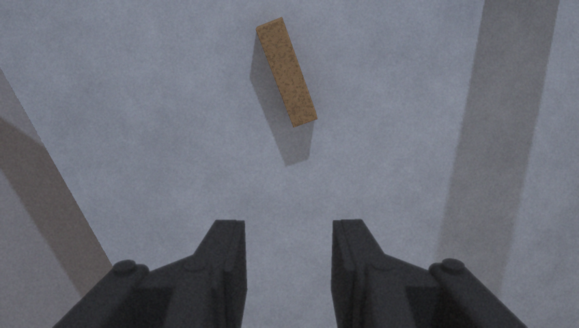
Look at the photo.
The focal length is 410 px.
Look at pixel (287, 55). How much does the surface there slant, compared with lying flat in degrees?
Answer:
0°
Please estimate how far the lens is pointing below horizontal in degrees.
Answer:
66°
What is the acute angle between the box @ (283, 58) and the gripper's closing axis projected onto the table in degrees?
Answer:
70°
